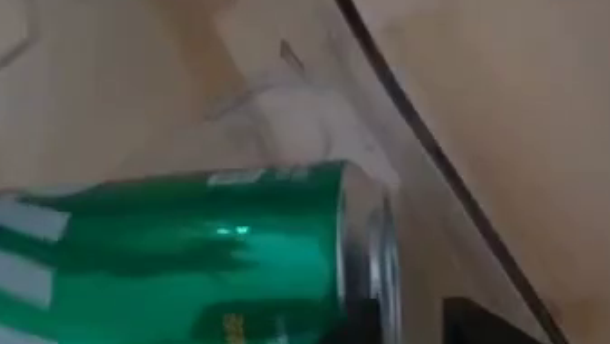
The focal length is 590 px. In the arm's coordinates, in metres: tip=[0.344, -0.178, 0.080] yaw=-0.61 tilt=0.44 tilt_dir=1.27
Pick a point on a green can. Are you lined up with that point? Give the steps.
Green can: at (127, 299)
Where the gripper would land: (420, 302)
Error right in the image ≈ -0.058 m
Error up in the image ≈ 0.005 m
Image right, in the arm's axes = (cos(yaw), sin(yaw)) = (cos(-0.61), sin(-0.61)) = (0.820, -0.573)
Image up, in the arm's axes = (-sin(yaw), cos(yaw)) = (0.573, 0.820)
Move = error right · image right + error up · image up = -0.058 · (0.820, -0.573) + 0.005 · (0.573, 0.820) = (-0.045, 0.037) m
Goal = tip + move = (0.344, -0.178) + (-0.045, 0.037) = (0.299, -0.141) m
Distance to move = √((-0.045)² + 0.037²) = 0.058 m
Lined up (within 0.02 m)? 0.058 ≥ 0.02, so no
